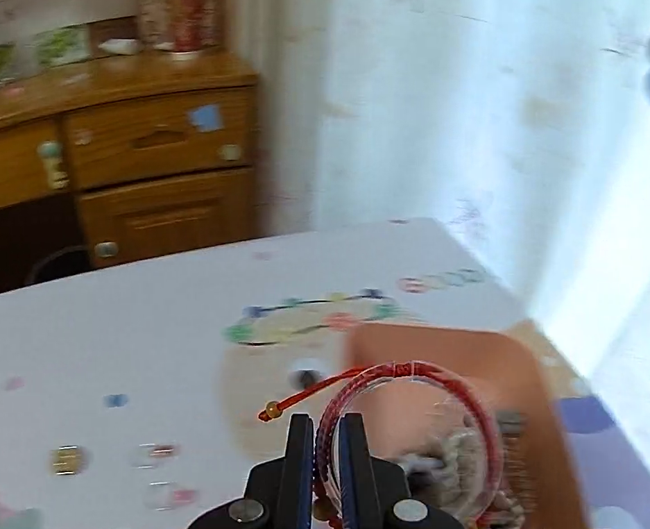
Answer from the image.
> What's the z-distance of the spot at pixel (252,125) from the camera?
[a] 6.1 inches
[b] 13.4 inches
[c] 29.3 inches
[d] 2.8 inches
c
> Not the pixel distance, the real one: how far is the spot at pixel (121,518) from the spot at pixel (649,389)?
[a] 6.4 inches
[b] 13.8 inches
b
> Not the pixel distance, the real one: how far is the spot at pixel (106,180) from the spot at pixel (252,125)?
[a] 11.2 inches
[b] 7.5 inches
a
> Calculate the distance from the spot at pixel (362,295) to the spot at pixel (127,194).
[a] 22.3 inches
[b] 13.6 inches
a
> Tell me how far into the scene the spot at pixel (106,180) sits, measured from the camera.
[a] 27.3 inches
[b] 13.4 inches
a
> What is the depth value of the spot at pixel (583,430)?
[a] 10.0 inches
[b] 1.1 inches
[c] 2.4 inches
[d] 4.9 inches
a
